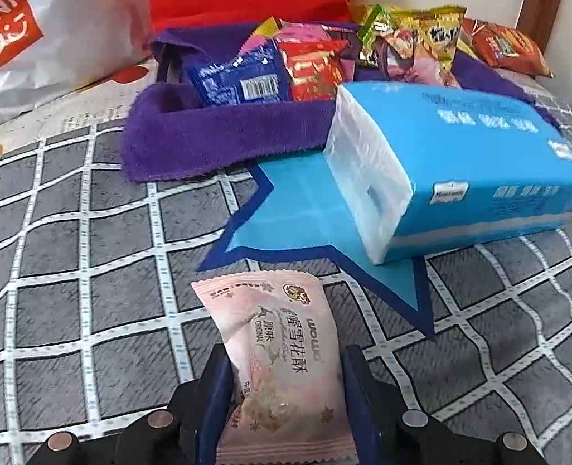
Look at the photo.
<question>Is it the case that the spot at (148, 182) lies farther from the camera than the spot at (376, 227)?</question>
<answer>Yep</answer>
<question>Give me the direct distance from the spot at (281, 452) to the spot at (552, 444). No need to be exact. Say it as you would aloud.</question>
<answer>Twelve centimetres</answer>
<question>In this photo, does the spot at (330, 170) lie less than 50 centimetres from the point the shot was taken from?</question>
<answer>Yep</answer>
<question>How far from the spot at (330, 170) is the spot at (376, 227)? No need to be exact. Say it as you would aloud.</question>
<answer>Six centimetres</answer>
